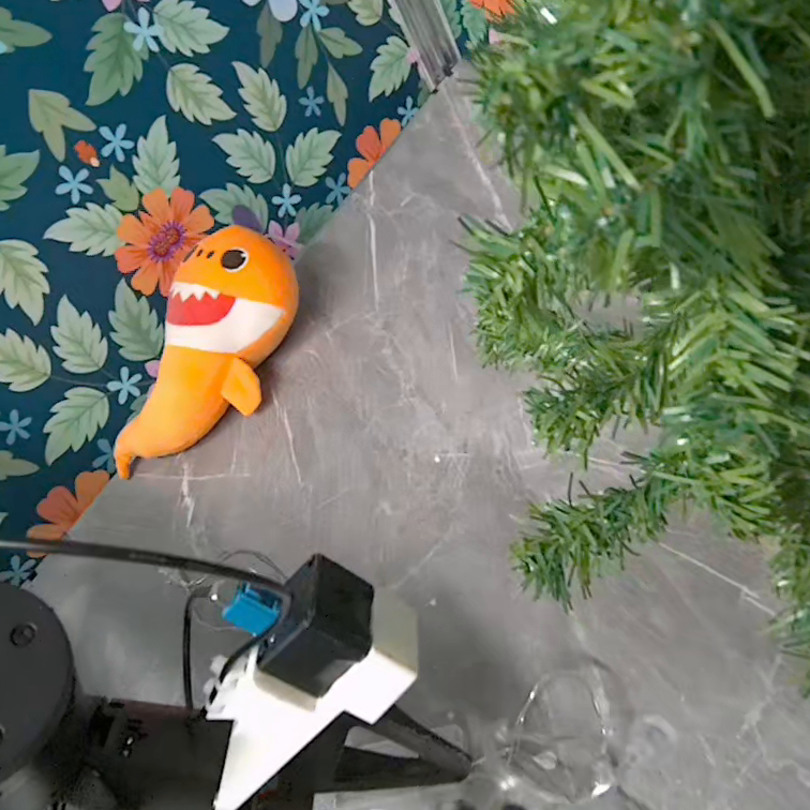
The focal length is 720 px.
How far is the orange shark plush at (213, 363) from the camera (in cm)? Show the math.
True span ~ 8.3 cm
Opposite edges: (164, 346), (259, 379)
Span in the image = sqrt((259 - 164)**2 + (379 - 346)**2) = 101 px
Distance = focal length * true span / span in the image = 720 * 8.3 / 101 = 59.2 cm
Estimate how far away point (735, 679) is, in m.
0.374
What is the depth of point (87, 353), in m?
0.693
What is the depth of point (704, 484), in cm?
26.3
